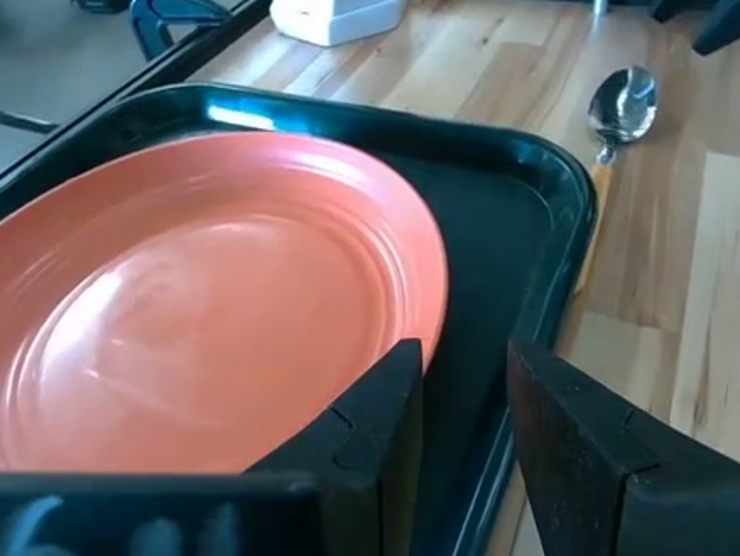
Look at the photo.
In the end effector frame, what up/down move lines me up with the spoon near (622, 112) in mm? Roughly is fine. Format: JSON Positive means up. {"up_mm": 32}
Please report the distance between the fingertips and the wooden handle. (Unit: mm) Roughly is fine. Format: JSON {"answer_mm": 248}
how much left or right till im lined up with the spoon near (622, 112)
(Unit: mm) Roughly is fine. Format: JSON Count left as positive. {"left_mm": -112}
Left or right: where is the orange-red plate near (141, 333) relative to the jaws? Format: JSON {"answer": "left"}
